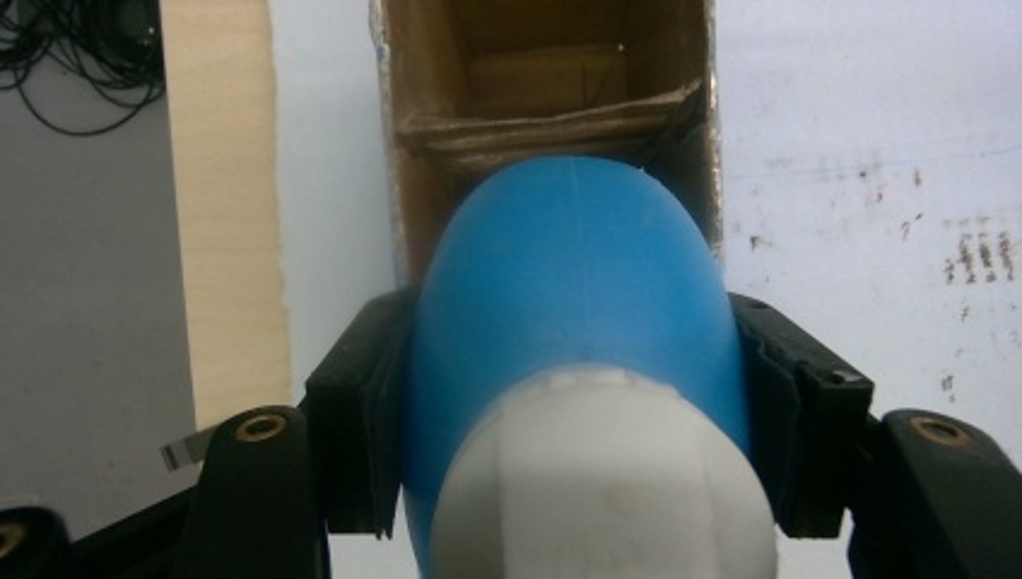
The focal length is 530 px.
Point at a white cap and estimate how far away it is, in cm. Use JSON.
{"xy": [601, 486], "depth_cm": 5.2}
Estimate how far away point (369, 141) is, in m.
0.35
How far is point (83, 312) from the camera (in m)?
1.08
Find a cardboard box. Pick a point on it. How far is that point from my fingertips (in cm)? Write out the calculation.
Where the fingertips would meet: at (556, 324), depth ~ 11.4 cm
Cardboard box: at (519, 78), depth ~ 32.8 cm
Ahead = object depth - fingertip depth = 32.8 - 11.4 = 21.4 cm
Right of the fingertips ~ -0.5 cm
Down from the fingertips ~ -14.0 cm
Straight-line distance = sqrt(ahead**2 + right**2 + down**2) = sqrt(21.4**2 + (-0.5)**2 + (-14.0)**2) = 25.6 cm
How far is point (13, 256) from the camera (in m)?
1.09
